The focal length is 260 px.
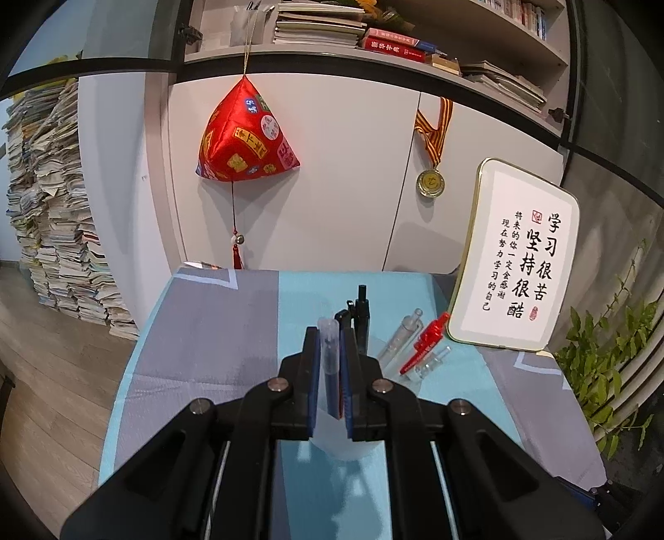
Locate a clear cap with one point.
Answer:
(330, 366)

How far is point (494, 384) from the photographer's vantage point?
24.4 cm

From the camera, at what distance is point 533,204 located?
0.250 metres

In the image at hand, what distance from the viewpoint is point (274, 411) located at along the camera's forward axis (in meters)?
0.068

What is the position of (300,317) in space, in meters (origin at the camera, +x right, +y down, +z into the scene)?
(-0.041, 0.058, 0.311)

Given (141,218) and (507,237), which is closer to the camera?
(507,237)

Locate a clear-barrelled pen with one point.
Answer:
[401, 339]

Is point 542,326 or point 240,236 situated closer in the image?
point 542,326

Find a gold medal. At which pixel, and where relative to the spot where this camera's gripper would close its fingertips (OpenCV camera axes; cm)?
(430, 183), offset (21.5, -22.8, 37.8)

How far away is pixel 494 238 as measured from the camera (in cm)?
26.8

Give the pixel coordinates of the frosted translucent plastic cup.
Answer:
[345,440]

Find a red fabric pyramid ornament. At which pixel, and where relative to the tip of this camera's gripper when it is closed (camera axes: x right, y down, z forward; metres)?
(245, 137), offset (-0.130, -0.233, 0.195)

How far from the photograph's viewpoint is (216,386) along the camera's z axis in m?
0.217

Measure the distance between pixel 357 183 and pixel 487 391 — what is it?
452mm

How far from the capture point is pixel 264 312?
310 millimetres

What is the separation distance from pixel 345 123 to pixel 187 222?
0.422m

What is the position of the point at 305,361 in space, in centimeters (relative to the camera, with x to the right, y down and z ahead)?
(-1.0, 3.3, 8.9)

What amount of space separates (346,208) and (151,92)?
0.503 metres

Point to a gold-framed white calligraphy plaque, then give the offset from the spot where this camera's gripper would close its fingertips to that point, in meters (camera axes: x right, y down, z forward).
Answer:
[517,258], offset (0.238, -0.052, 0.136)

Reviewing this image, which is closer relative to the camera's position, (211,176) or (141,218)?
(211,176)

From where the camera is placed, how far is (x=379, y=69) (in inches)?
15.24

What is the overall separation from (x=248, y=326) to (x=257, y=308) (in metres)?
0.033

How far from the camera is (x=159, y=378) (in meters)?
0.206
